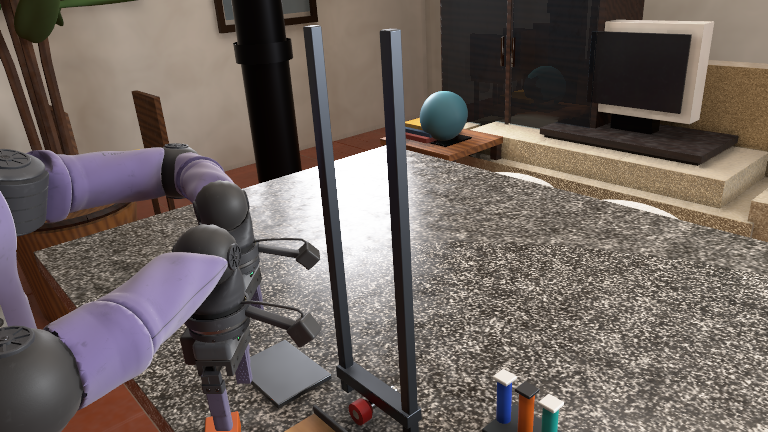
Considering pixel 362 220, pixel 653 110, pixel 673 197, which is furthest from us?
pixel 653 110

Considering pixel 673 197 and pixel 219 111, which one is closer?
pixel 673 197

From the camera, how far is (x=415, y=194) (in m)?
1.826

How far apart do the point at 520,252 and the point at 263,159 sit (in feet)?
7.035

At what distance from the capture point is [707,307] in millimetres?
1155

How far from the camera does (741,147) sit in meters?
3.152

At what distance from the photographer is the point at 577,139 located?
3357mm

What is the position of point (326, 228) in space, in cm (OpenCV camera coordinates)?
(-8.4, 1.8, 85.4)

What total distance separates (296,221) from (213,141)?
3788 mm

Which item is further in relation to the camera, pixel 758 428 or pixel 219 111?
pixel 219 111

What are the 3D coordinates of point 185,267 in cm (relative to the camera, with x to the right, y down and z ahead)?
(-17.7, 4.6, 51.8)

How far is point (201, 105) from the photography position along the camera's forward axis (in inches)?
197.93

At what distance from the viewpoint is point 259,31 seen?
9.807 ft

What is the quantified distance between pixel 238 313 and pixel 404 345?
274mm

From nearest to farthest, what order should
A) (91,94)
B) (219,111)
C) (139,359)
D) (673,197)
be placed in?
(139,359), (673,197), (91,94), (219,111)

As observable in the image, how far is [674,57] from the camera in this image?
298.1 cm

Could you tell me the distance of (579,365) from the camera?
1014mm

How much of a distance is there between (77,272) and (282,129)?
1865 mm

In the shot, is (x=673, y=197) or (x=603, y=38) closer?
(x=673, y=197)

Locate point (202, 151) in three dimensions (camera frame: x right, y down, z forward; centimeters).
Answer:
(-160.2, -56.9, 514.2)

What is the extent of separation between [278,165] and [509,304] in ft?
7.481

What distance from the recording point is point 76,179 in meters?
0.758

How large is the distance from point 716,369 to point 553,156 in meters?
2.500
